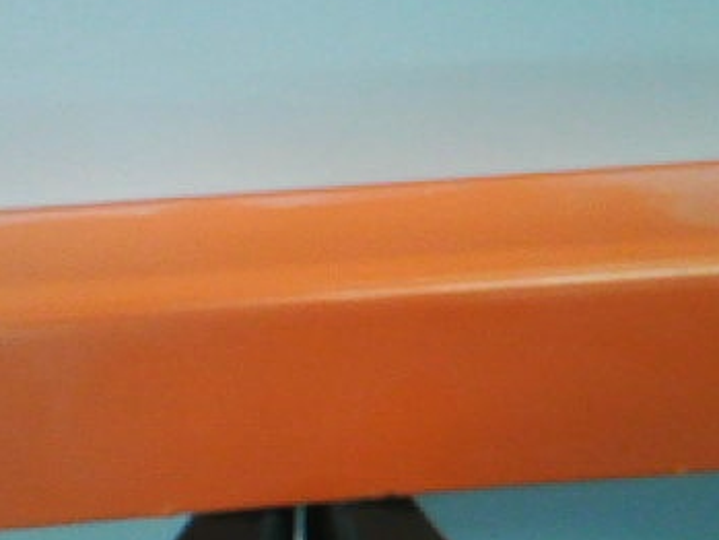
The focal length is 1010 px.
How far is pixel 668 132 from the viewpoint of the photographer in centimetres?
12.9

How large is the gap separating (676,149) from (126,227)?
0.069 meters

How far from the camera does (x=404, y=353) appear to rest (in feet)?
0.309

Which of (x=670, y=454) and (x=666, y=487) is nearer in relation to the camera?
(x=670, y=454)

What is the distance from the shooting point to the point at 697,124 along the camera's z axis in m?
0.129

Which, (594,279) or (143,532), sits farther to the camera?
(143,532)

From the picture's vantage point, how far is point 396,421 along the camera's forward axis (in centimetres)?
9.5

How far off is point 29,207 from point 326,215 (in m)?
0.038

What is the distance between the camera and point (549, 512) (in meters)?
0.178

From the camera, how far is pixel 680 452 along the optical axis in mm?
100

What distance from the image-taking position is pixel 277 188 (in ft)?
0.415

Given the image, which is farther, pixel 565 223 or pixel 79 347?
pixel 565 223

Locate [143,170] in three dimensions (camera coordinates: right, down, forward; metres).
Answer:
(-0.027, -0.012, 0.124)

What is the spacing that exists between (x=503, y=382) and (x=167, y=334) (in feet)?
0.103

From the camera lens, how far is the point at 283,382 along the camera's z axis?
9.3cm

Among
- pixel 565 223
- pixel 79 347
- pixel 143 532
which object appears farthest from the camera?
pixel 143 532

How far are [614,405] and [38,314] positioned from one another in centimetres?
5.4

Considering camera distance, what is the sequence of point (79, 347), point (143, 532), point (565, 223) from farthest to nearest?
point (143, 532)
point (565, 223)
point (79, 347)

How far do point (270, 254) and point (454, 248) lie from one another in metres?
0.019

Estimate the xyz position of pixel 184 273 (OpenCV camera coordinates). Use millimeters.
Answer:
(-18, 0, 101)

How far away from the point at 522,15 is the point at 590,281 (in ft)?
0.129

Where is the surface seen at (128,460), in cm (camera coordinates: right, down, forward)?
(-2.1, 1.8, 9.4)

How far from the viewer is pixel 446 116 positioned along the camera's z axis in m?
0.125
